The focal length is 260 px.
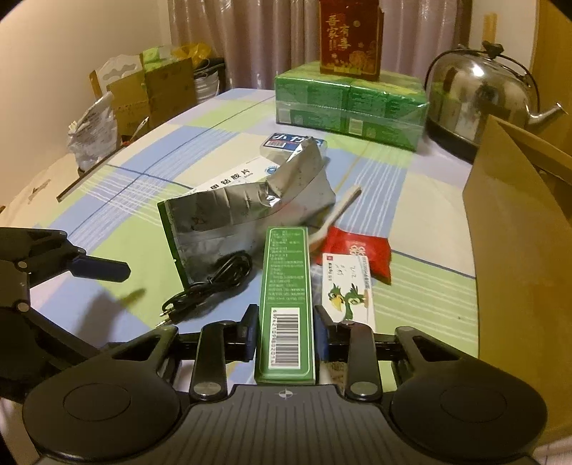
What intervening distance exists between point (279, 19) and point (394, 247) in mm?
1415

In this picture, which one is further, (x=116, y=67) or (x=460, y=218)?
(x=116, y=67)

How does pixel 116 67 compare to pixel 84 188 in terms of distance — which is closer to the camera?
pixel 84 188

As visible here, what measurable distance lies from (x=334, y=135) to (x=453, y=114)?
23.1 centimetres

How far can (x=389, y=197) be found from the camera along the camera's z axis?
0.985ft

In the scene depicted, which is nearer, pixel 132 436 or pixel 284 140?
pixel 132 436

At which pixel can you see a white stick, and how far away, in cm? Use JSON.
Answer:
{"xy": [340, 211], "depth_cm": 28.3}

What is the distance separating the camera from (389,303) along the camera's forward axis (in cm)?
20.3

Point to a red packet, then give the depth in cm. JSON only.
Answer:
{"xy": [361, 250], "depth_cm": 22.3}

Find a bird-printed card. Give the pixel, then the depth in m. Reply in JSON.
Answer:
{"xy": [348, 290], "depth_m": 0.192}

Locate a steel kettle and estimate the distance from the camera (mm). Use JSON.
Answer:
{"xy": [479, 93], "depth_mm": 305}

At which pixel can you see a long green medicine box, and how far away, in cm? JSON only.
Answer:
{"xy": [286, 286], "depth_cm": 12.9}

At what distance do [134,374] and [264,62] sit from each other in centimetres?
160.2

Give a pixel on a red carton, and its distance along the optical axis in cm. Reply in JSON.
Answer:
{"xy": [350, 43], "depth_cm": 34.1}

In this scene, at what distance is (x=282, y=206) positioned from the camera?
217 millimetres

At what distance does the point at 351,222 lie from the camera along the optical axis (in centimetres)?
27.1

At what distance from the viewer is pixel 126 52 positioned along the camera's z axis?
1153 millimetres

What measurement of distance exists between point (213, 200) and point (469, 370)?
0.182 meters

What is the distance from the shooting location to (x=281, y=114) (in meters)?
0.438

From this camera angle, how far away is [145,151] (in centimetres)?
41.5

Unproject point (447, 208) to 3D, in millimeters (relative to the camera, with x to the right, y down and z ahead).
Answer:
(209, -46, 285)

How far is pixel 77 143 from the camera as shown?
806 mm

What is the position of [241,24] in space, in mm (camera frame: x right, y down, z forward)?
(-229, -1275, 1126)
